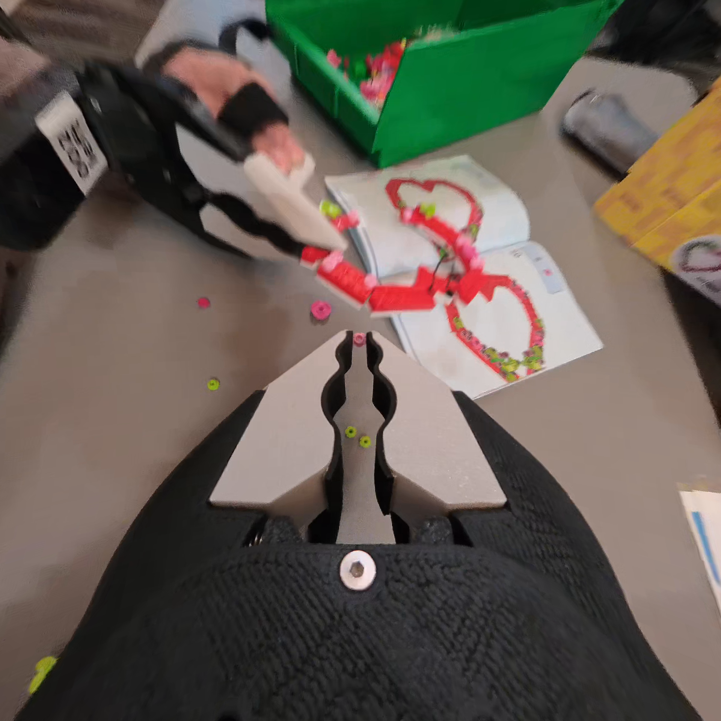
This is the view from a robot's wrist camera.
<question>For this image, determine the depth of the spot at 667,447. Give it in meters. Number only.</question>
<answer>0.238</answer>
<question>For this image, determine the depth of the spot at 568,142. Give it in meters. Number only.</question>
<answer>0.374</answer>
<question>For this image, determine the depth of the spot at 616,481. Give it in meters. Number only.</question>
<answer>0.223</answer>
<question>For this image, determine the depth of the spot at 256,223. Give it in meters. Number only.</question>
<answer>0.195</answer>
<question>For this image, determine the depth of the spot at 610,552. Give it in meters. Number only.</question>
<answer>0.204</answer>
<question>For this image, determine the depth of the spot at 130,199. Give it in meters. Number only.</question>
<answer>0.267</answer>
